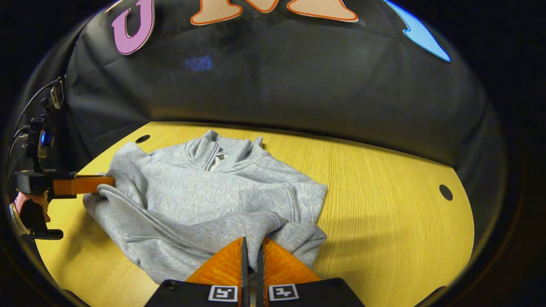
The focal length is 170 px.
1. what depth is the spot at [295, 121] at
A. 0.413 m
B. 0.745 m
C. 2.425 m
D. 1.344 m
A
2. Give the depth of the spot at [257, 162] relative to the camera.
A. 0.292 m
B. 0.166 m
A
3. How far does the spot at [168, 99] lie from the point of view of this shot?
A. 0.809 m
B. 0.438 m
B
